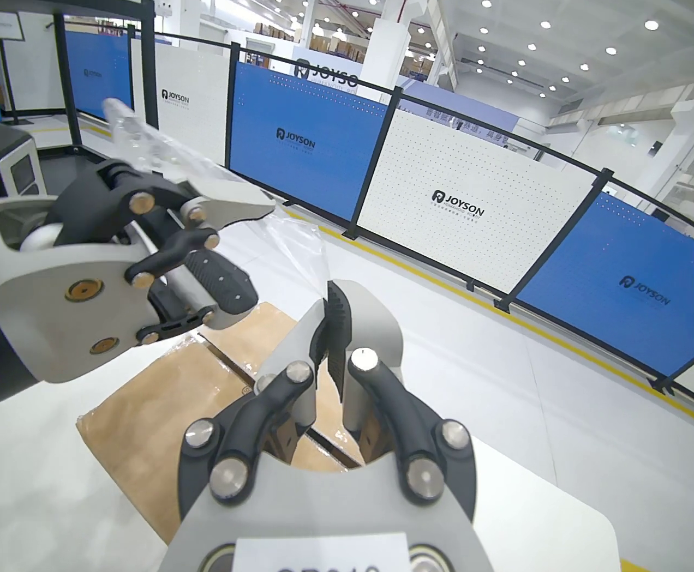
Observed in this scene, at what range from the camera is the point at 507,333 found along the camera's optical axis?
1.891 m

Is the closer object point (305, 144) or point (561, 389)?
point (561, 389)

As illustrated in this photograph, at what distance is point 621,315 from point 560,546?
2.384 m

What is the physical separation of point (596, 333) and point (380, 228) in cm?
197.1

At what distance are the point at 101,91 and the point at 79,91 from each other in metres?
0.355

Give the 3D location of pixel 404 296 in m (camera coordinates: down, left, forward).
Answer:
(0.100, -0.402, 1.904)

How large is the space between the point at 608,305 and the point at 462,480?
272.9 centimetres

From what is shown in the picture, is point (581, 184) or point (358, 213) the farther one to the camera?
point (358, 213)

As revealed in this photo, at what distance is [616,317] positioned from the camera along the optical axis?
1.958 meters

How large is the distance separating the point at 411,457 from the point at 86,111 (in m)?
4.511

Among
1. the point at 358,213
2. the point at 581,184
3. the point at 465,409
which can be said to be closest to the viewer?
the point at 465,409

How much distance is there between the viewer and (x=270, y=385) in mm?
78

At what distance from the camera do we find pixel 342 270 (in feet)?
6.394

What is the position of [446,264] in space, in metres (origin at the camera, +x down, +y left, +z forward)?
(-0.162, -0.875, 2.357)

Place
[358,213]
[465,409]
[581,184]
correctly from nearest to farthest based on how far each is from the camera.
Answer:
[465,409], [581,184], [358,213]

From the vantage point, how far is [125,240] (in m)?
0.103

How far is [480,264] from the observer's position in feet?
7.388

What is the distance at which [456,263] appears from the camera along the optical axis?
7.622 ft

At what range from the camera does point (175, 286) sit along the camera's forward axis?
5.71 inches

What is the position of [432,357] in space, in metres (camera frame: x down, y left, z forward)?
(0.420, -0.473, 1.479)

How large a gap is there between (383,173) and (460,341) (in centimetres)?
145.2

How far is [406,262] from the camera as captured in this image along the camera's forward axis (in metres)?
2.346
